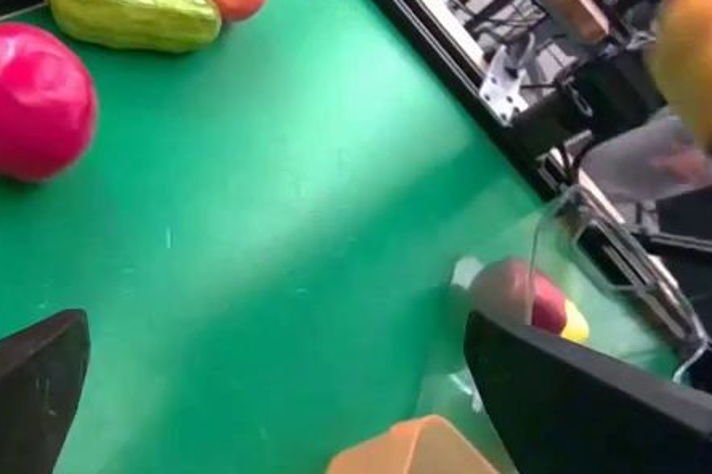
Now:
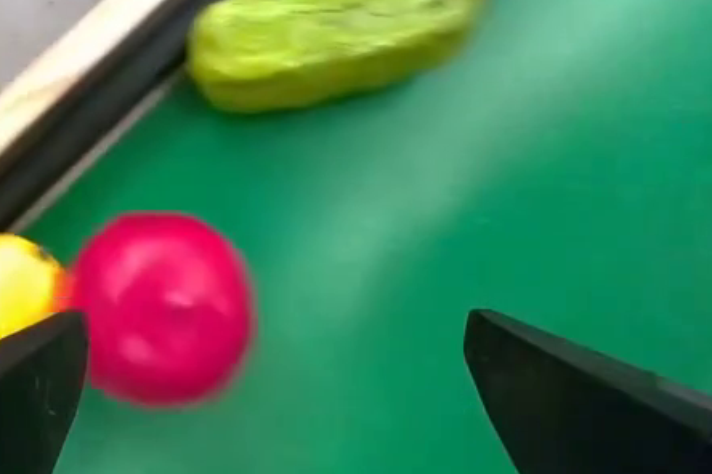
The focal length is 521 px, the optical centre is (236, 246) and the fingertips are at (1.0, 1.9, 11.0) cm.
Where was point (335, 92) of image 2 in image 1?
[139, 36]
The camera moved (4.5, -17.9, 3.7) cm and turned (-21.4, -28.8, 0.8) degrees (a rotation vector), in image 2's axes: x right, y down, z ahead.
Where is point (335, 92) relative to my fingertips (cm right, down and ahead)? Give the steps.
In image 1: (139, 36)
Lens distortion: small
Without the rotation = (139, 36) rotated by (21.4, 28.8, -0.8) degrees = (416, -264)
Disparity in y = -264 - 92 = -356 px
Pixels from centre = -264 - 246 = -510 px
Depth = (focal length * move down - pixels from centre * move ahead) / disparity = (521 * (-17.9) - (-510) * 3.7) / (-356) = (-9325.9 - (-1887)) / (-356) = -7438.9 / (-356) = 20.9 cm
Right of the camera = (x - centre x) * depth / focal length = (335 - 236) * 20.9 / 521 = 4.0 cm
Down from the camera = (y - centre y) * depth / focal length = (92 - 246) * 20.9 / 521 = -6.2 cm
Offset = (right, down, depth) - fingertips = (4.0, -6.2, 20.9) - (1.0, 1.9, 11.0) = (3.0, -8.1, 9.9) cm
Would closing now pinch that exact spot? no
